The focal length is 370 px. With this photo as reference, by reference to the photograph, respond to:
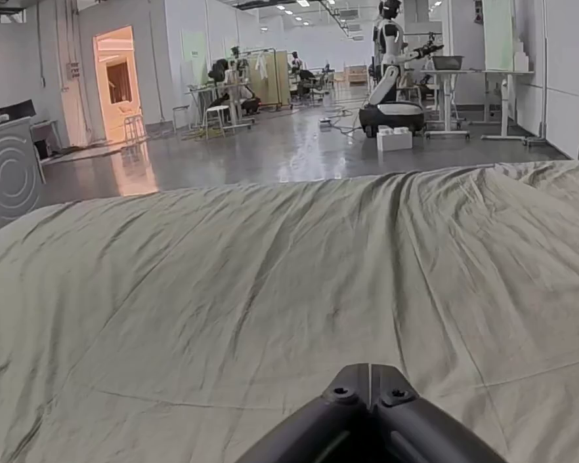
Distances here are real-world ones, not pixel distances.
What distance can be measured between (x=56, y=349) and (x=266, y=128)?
542.0 centimetres

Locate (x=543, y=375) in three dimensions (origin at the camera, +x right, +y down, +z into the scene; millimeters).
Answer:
(250, 154, 300)

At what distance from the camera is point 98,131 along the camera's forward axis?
7.022 meters

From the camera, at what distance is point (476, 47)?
4.596m

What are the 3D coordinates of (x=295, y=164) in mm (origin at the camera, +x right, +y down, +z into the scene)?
(50, -635, 3515)

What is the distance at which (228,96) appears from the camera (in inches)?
241.28

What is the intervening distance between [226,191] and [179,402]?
75.9cm

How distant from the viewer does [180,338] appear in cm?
47.0

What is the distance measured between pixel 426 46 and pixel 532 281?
3.796 m

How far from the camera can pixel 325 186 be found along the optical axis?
96.7 cm

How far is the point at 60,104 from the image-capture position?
20.843 ft

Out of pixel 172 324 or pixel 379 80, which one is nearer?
pixel 172 324

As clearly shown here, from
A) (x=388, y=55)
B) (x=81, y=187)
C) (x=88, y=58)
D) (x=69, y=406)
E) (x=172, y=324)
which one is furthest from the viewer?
(x=88, y=58)

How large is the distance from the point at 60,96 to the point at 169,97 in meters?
2.299

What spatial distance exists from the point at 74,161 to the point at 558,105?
22.840 feet

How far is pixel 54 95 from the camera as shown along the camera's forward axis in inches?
248.23

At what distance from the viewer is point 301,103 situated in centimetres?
685.1

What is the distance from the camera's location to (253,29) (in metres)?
6.889

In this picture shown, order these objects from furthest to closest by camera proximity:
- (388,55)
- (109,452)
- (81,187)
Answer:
1. (81,187)
2. (388,55)
3. (109,452)

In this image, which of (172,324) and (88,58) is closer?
(172,324)

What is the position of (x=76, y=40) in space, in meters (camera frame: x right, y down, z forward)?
(-4.660, -3.768, 6.445)

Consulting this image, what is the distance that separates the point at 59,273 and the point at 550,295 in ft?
2.884

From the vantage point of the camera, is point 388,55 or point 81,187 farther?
point 81,187
